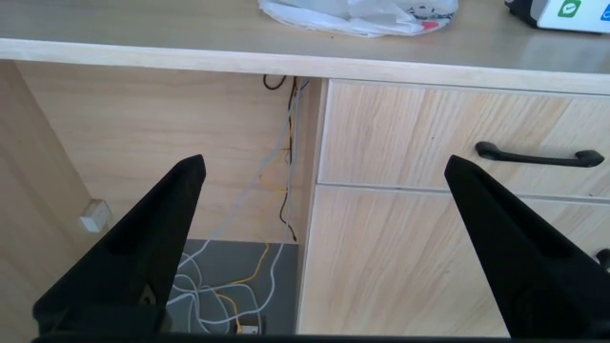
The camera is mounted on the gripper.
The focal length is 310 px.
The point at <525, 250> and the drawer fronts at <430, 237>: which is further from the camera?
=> The drawer fronts at <430, 237>.
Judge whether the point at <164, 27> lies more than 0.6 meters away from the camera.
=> No.
